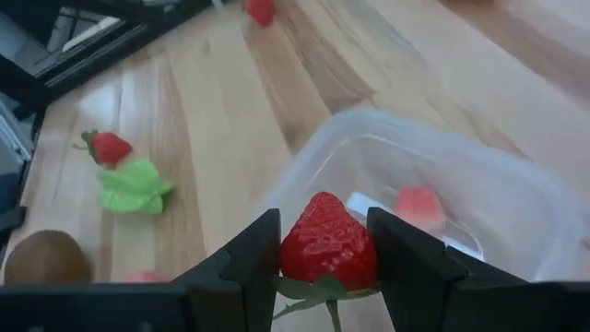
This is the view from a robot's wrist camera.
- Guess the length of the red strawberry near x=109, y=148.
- Approximately 1.8 inches.
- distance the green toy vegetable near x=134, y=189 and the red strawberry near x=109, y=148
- Approximately 3.7 inches.
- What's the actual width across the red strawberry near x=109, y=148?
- Approximately 1.3 inches.
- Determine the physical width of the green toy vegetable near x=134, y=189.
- Approximately 2.2 inches.
